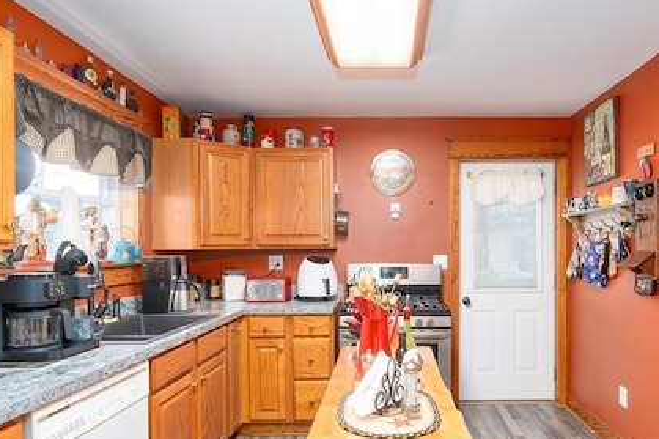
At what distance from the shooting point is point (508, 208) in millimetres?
3774

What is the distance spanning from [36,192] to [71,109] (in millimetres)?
460

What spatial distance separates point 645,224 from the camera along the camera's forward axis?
2.28 metres

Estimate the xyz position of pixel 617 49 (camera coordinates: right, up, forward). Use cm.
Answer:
(164, 96, 244)

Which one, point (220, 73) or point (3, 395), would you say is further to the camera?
point (220, 73)

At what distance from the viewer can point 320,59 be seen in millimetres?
2758

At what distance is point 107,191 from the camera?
320 centimetres

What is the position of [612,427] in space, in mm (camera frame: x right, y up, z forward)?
(1915, -1403, 2706)

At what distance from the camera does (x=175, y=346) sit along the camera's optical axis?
2.25m

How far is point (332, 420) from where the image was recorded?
1.37 meters

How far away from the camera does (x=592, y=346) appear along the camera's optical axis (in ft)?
10.2

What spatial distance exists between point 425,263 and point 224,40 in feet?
7.45

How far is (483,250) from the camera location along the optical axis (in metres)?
3.77

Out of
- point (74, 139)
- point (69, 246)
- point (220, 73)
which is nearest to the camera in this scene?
point (69, 246)

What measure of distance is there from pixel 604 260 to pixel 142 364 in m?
2.83

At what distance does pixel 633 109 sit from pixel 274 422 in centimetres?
321

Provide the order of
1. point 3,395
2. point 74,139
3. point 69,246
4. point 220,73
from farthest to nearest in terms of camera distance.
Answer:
1. point 220,73
2. point 74,139
3. point 69,246
4. point 3,395

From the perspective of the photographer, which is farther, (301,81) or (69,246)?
(301,81)

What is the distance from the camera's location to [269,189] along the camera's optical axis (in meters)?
3.71

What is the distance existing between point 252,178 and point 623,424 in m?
3.19

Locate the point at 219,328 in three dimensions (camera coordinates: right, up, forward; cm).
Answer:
(-67, -69, 285)

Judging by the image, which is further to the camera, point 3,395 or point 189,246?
point 189,246

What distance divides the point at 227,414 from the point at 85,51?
2.31 m
